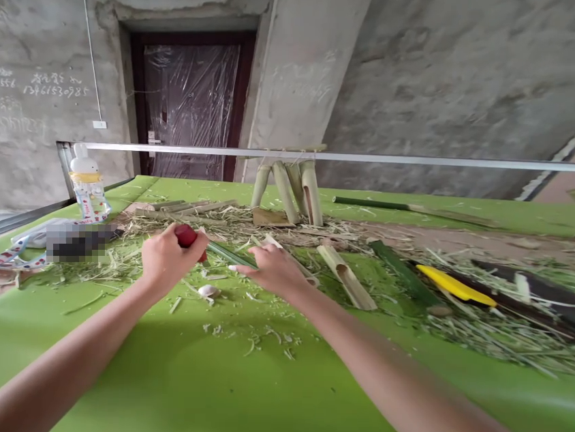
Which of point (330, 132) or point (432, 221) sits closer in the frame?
point (432, 221)

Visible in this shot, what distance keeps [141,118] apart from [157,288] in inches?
87.48

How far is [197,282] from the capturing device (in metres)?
0.341

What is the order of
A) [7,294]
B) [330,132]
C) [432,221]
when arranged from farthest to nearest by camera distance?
[330,132]
[432,221]
[7,294]

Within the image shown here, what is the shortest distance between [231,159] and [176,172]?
595mm

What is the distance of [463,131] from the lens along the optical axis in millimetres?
2640

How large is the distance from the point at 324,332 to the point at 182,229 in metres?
0.225

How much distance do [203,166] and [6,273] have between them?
1975 millimetres

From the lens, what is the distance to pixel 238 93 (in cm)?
175.0

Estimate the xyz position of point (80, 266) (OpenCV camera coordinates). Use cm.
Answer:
(-35.5, 12.4, 28.4)

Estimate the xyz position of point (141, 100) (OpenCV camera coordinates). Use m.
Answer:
(-1.195, -1.348, 1.562)

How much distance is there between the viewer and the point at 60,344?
0.148 meters

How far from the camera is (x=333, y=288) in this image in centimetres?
43.7

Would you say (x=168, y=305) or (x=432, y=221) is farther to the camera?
(x=432, y=221)

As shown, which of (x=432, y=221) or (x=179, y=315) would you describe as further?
(x=432, y=221)

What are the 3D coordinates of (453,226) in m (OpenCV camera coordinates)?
(0.527, 0.048, 1.045)

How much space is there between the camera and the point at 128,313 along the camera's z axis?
0.195 m

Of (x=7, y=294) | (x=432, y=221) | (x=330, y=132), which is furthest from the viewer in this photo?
(x=330, y=132)

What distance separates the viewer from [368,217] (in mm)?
962

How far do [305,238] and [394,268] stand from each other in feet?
0.612

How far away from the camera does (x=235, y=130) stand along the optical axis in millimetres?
1867

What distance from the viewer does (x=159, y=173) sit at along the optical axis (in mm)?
1943

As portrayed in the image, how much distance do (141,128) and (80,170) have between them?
5.728ft
